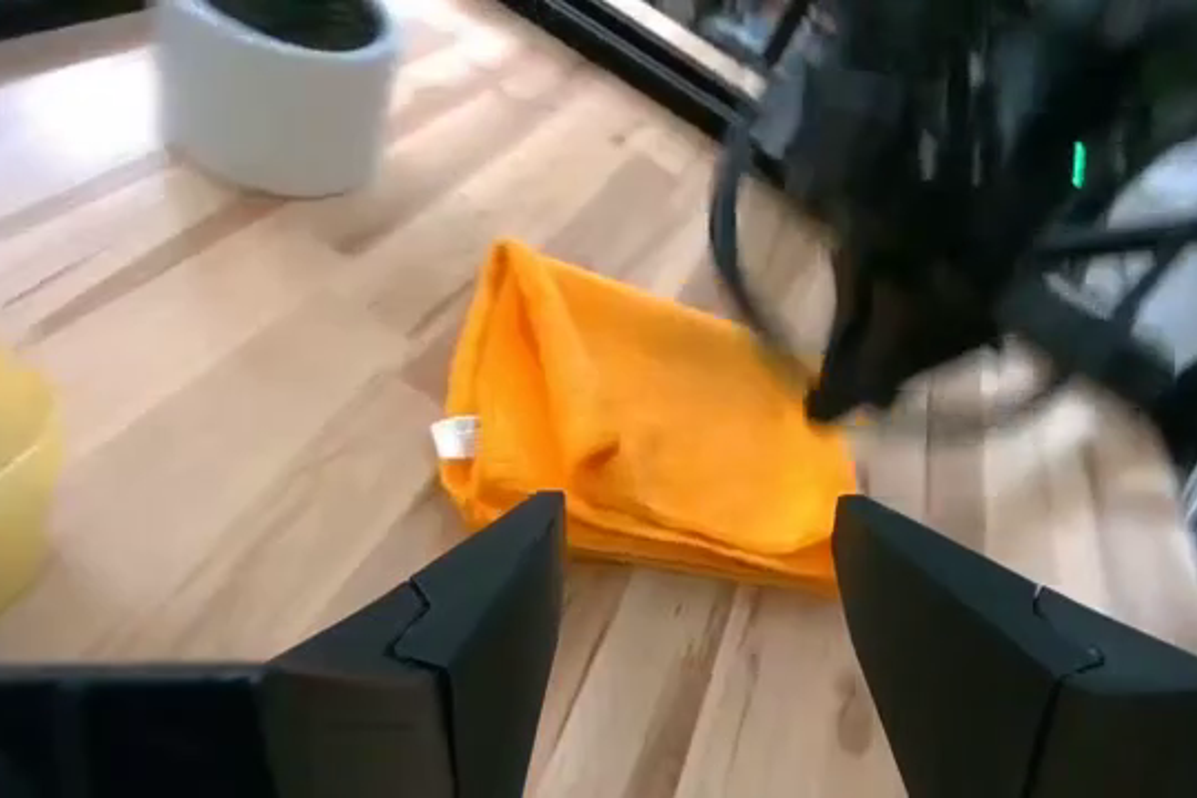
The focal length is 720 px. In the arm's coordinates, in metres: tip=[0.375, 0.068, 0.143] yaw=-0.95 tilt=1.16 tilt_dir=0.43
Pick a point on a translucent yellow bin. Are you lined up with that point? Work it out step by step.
Translucent yellow bin: pixel (1, 568)
Spot straight below the gripper: below the image
Error right in the image ≈ -0.137 m
Error up in the image ≈ 0.037 m
Image right, in the arm's axes = (cos(yaw), sin(yaw)) = (cos(-0.95), sin(-0.95)) = (0.582, -0.813)
Image up, in the arm's axes = (-sin(yaw), cos(yaw)) = (0.813, 0.582)
Move = error right · image right + error up · image up = -0.137 · (0.582, -0.813) + 0.037 · (0.813, 0.582) = (-0.050, 0.133) m
Goal = tip + move = (0.375, 0.068) + (-0.050, 0.133) = (0.325, 0.201) m
Distance to move = √((-0.050)² + 0.133²) = 0.142 m
Lined up (within 0.02 m)? 0.142 ≥ 0.02, so no
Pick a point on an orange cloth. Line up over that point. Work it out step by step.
Orange cloth: pixel (635, 408)
Spot straight below the gripper: below the image
Error right in the image ≈ 0.043 m
Error up in the image ≈ 0.168 m
Image right, in the arm's axes = (cos(yaw), sin(yaw)) = (cos(-0.95), sin(-0.95)) = (0.582, -0.813)
Image up, in the arm's axes = (-sin(yaw), cos(yaw)) = (0.813, 0.582)
Move = error right · image right + error up · image up = 0.043 · (0.582, -0.813) + 0.168 · (0.813, 0.582) = (0.162, 0.063) m
Goal = tip + move = (0.375, 0.068) + (0.162, 0.063) = (0.537, 0.131) m
Distance to move = √(0.162² + 0.063²) = 0.174 m
Lined up already (within 0.02 m)? 0.174 ≥ 0.02, so no
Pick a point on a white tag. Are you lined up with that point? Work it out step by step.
White tag: pixel (453, 431)
Spot straight below the gripper: below the image
Error right in the image ≈ -0.033 m
Error up in the image ≈ 0.129 m
Image right, in the arm's axes = (cos(yaw), sin(yaw)) = (cos(-0.95), sin(-0.95)) = (0.582, -0.813)
Image up, in the arm's axes = (-sin(yaw), cos(yaw)) = (0.813, 0.582)
Move = error right · image right + error up · image up = -0.033 · (0.582, -0.813) + 0.129 · (0.813, 0.582) = (0.086, 0.102) m
Goal = tip + move = (0.375, 0.068) + (0.086, 0.102) = (0.461, 0.170) m
Distance to move = √(0.086² + 0.102²) = 0.133 m
Lined up (within 0.02 m)? 0.133 ≥ 0.02, so no
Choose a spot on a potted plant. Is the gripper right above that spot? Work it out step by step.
Potted plant: pixel (275, 65)
Spot straight below the gripper: below the image
Error right in the image ≈ -0.142 m
Error up in the image ≈ 0.238 m
Image right, in the arm's axes = (cos(yaw), sin(yaw)) = (cos(-0.95), sin(-0.95)) = (0.582, -0.813)
Image up, in the arm's axes = (-sin(yaw), cos(yaw)) = (0.813, 0.582)
Move = error right · image right + error up · image up = -0.142 · (0.582, -0.813) + 0.238 · (0.813, 0.582) = (0.111, 0.254) m
Goal = tip + move = (0.375, 0.068) + (0.111, 0.254) = (0.486, 0.322) m
Distance to move = √(0.111² + 0.254²) = 0.277 m
Lined up (within 0.02 m)? 0.277 ≥ 0.02, so no
